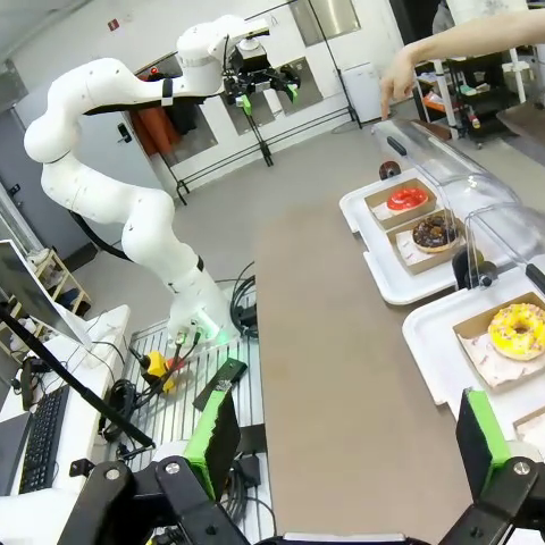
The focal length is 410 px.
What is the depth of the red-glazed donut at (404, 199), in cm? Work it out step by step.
Physical size ~ 9.2 cm
Edges: (388, 202), (427, 195)
Size in pixels = sqrt((427 - 388)**2 + (202 - 195)**2) = 40 px
Depth = focal length * physical size / size in pixels = 410 * 9.2 / 40 = 94.3 cm
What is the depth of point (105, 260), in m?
3.921
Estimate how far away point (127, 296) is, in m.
3.053
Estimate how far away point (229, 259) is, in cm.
282.5
